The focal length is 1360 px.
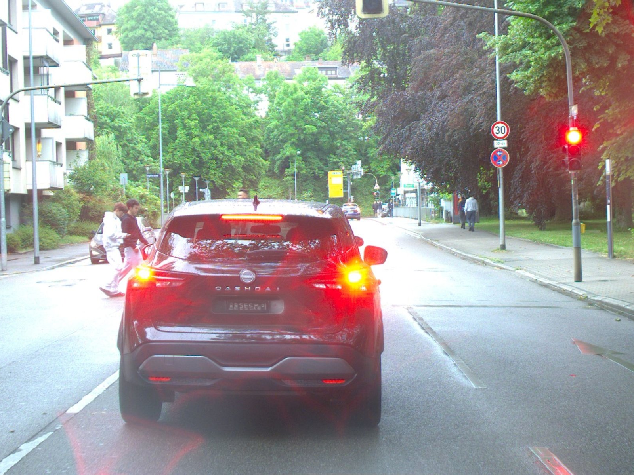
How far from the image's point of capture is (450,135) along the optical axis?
58.6 m

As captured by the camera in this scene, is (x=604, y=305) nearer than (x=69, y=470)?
No

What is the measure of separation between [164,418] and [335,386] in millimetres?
1269

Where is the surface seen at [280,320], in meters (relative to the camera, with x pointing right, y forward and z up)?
(-0.24, 8.84, -0.54)

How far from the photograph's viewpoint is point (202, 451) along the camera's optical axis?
8733 mm

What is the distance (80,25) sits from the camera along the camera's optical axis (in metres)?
71.8

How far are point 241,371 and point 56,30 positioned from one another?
5006cm

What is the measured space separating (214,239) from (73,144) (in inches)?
2401

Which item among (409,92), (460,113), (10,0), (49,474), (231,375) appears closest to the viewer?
(49,474)

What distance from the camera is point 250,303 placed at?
8822 mm

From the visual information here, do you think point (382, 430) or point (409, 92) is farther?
point (409, 92)

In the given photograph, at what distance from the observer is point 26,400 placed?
1100cm

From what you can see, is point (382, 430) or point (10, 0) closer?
point (382, 430)

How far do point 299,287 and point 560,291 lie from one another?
1738 cm

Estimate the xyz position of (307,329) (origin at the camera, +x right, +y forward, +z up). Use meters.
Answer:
(-0.06, 8.78, -0.59)

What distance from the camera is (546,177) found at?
5633 centimetres

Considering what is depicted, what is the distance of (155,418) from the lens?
894cm

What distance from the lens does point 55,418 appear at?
10.0m

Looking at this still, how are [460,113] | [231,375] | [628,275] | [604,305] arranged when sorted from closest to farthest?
1. [231,375]
2. [604,305]
3. [628,275]
4. [460,113]

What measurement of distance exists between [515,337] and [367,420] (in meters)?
7.89

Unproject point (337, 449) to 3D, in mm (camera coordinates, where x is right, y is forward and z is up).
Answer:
(131, 8756, -1358)

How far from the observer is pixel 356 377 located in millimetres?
8815

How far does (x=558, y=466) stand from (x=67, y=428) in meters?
3.42
